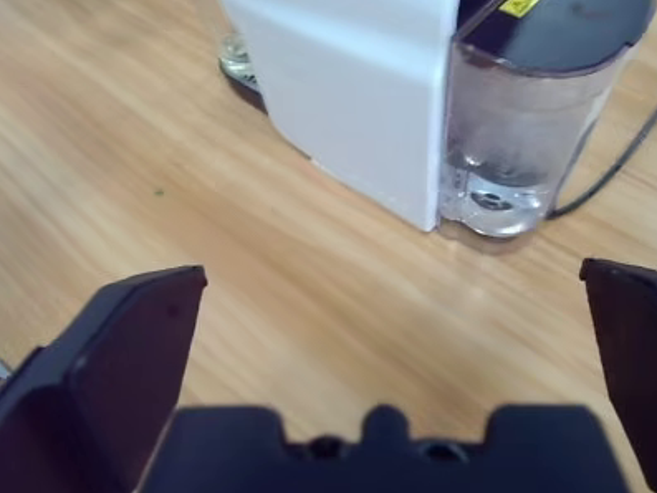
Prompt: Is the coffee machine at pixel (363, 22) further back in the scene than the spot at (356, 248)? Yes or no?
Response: no

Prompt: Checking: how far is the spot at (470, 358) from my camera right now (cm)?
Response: It's roughly 32.2 cm from the lens.

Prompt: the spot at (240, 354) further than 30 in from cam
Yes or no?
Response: no

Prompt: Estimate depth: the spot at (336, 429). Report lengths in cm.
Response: Somewhere near 31.1 cm.

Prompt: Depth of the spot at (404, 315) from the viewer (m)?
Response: Somewhere near 0.346 m.

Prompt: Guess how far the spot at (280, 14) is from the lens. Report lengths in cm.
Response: Depth: 32.1 cm.

